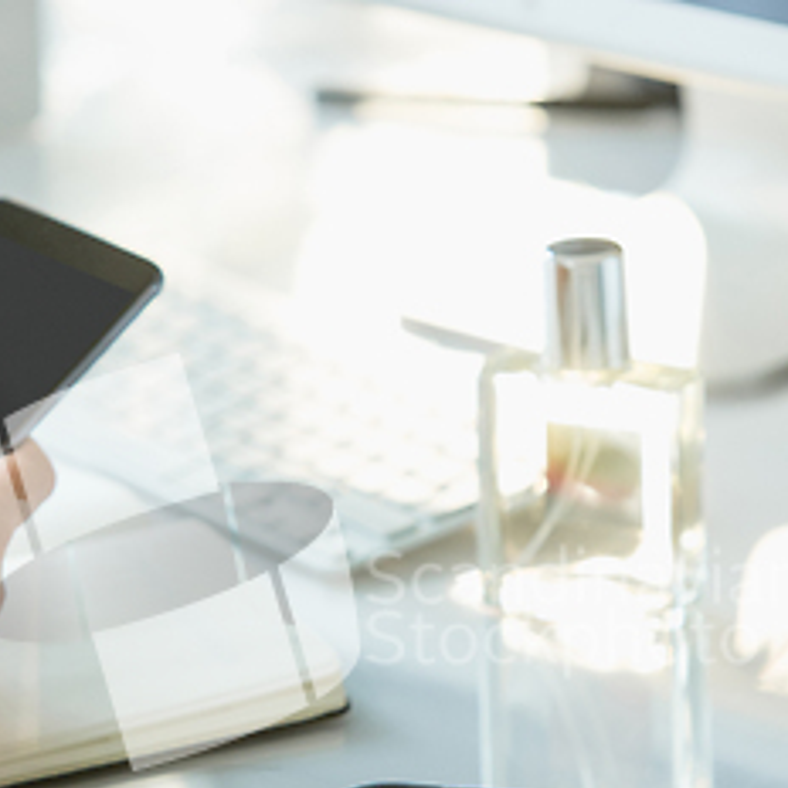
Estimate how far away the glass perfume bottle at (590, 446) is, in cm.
163.6
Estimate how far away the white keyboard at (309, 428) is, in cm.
179.0
